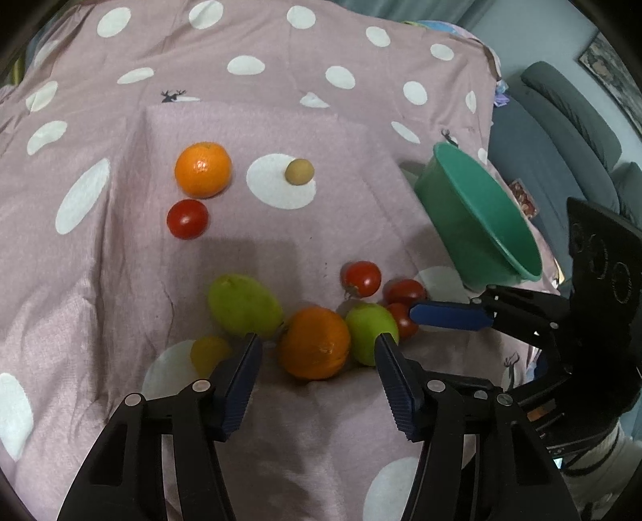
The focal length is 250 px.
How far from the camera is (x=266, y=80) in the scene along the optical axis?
0.315 metres

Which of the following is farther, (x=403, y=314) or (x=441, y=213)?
(x=441, y=213)

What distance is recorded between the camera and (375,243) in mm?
222

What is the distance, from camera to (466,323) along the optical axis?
0.141 m

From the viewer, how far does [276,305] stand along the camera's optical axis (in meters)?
0.139

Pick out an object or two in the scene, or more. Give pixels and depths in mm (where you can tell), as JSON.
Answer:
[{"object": "tilted green bowl", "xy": [454, 213], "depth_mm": 200}, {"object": "yellowish fruit", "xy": [209, 353], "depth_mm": 118}, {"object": "small brown fruit", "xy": [299, 172], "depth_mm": 213}, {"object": "tomato", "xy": [187, 219], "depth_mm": 147}, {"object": "pink dotted cloth", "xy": [100, 281]}, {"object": "orange", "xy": [315, 349], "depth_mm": 125}]

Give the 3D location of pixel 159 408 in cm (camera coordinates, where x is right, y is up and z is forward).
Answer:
(-5.5, -4.6, 6.3)

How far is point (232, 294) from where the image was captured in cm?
12.8

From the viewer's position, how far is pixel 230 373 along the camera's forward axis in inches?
3.28

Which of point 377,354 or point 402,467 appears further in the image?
point 402,467

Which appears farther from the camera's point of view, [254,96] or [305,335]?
[254,96]

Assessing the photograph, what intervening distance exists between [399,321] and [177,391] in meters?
0.149

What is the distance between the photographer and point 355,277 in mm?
177

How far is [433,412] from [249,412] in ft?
0.267

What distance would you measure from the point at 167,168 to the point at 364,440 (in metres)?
0.260

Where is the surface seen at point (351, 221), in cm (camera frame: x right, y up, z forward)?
(3.1, 4.9, 22.6)

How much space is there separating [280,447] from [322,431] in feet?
0.079

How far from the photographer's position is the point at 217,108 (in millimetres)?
202
